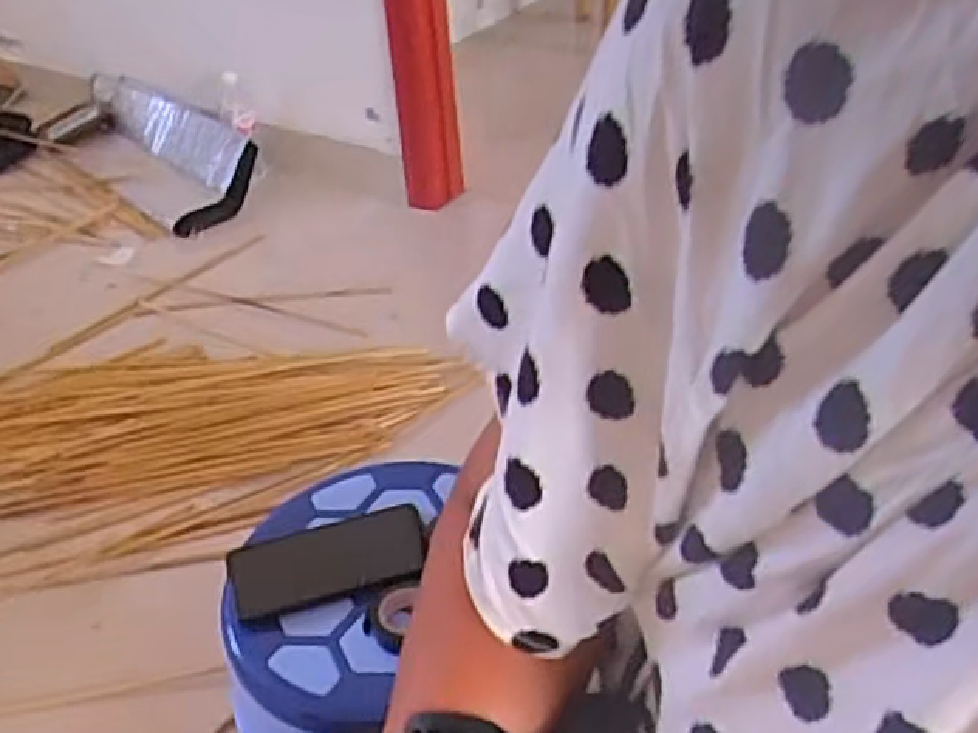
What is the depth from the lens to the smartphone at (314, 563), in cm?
78.2
